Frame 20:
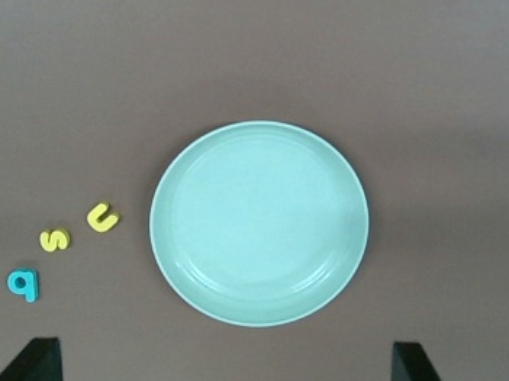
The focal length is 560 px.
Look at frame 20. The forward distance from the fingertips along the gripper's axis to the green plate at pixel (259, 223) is 36 cm.
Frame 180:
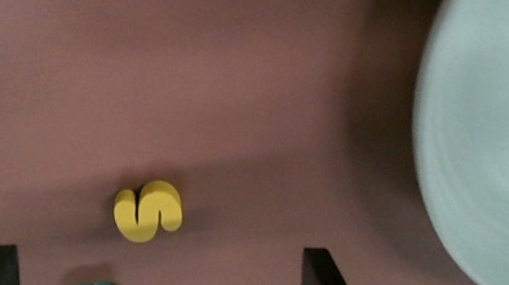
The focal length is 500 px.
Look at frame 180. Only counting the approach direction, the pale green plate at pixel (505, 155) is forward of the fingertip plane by 3 cm.
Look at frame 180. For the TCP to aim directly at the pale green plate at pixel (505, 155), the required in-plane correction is 13 cm right and 3 cm up.
